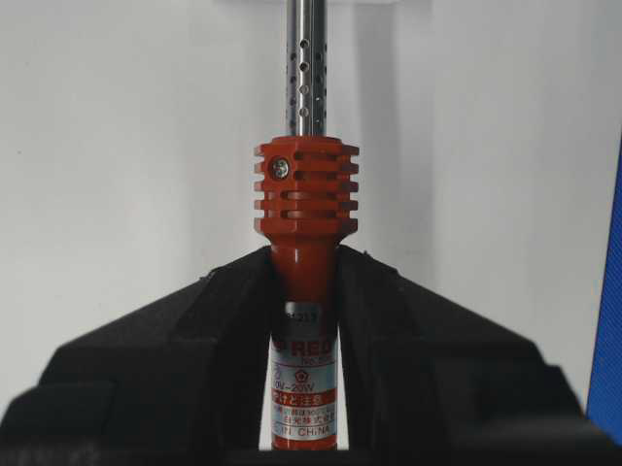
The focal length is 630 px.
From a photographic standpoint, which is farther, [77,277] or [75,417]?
[77,277]

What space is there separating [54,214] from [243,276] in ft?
0.322

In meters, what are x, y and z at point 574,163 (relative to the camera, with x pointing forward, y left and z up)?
(0.218, -0.093, 0.027)

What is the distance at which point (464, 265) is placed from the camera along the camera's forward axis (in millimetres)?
220

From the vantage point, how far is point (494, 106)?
0.679 feet

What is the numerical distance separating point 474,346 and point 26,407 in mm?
53

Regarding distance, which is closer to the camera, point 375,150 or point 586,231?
point 375,150

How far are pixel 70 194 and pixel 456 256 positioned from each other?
128mm

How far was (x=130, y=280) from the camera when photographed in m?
0.201

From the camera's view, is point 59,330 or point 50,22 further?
point 59,330

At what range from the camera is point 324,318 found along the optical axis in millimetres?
149

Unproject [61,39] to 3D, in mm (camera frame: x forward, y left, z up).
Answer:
(179, 70, 58)

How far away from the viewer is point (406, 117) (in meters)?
0.202

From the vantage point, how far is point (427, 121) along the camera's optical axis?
20.4 centimetres

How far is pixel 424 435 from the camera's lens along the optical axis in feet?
0.221

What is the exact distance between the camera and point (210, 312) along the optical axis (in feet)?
0.318

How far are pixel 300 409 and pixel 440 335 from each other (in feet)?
0.228

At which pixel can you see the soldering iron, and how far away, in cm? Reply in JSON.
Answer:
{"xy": [303, 204], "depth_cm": 14.4}
